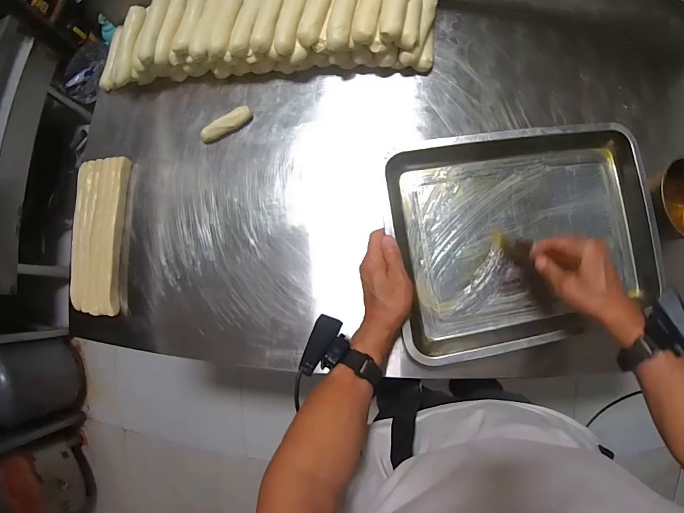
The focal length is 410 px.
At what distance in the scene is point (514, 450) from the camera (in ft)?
1.096

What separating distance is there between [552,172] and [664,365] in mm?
335

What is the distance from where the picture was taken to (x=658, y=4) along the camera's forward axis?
1.349 feet

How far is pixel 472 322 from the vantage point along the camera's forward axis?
533 millimetres

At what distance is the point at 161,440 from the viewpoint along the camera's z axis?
135.2 centimetres

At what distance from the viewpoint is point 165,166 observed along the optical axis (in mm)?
624

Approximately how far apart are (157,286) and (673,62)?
3.184 feet

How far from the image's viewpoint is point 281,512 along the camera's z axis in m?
0.316

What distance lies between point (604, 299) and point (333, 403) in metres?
0.302

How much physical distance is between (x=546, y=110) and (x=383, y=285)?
1.236 feet

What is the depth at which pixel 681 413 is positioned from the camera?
261 millimetres

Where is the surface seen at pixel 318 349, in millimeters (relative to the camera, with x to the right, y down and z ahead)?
(-28, 101, 441)

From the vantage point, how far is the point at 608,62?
0.524m

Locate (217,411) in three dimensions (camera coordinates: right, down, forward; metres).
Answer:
(-0.451, 0.523, 1.295)

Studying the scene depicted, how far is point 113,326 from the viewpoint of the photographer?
1476mm

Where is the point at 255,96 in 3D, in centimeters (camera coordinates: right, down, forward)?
(-14.9, -25.2, 61.0)

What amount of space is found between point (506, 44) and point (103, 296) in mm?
777

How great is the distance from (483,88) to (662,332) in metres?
0.437
